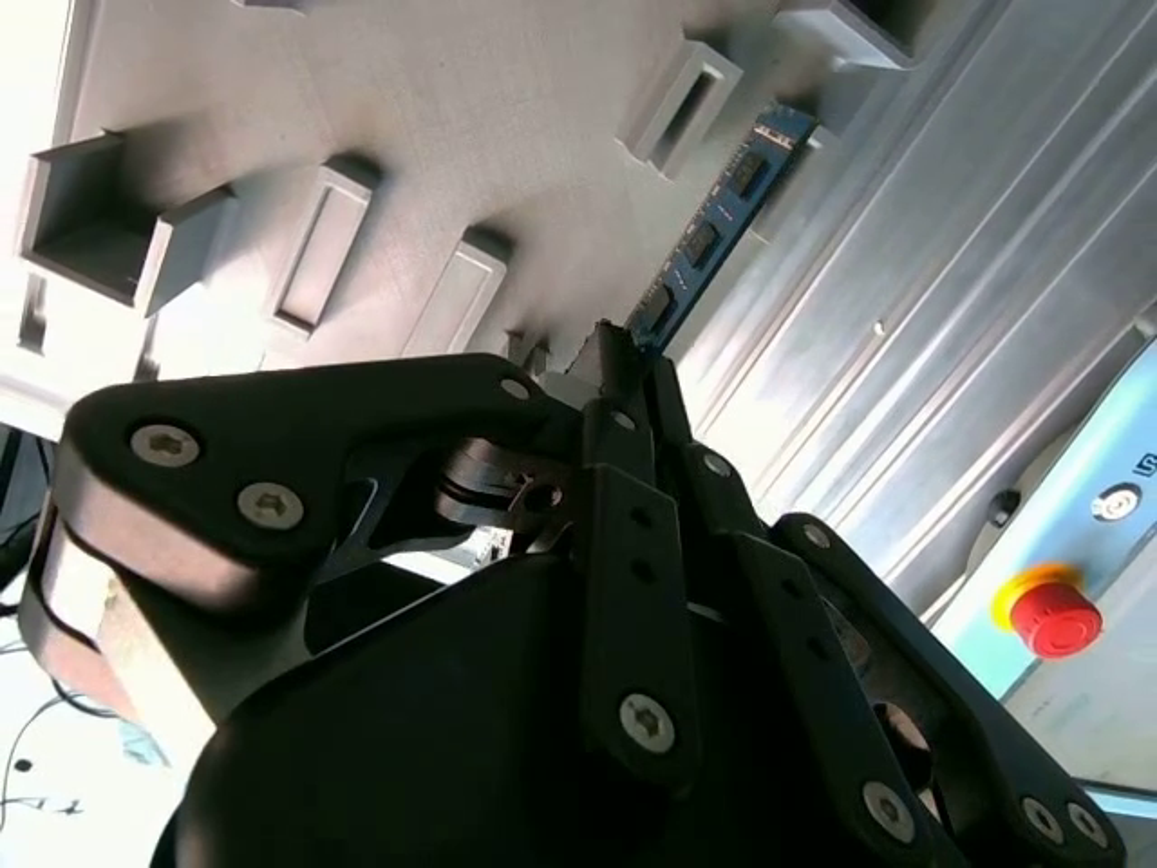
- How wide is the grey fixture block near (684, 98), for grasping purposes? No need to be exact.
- 0.02 m
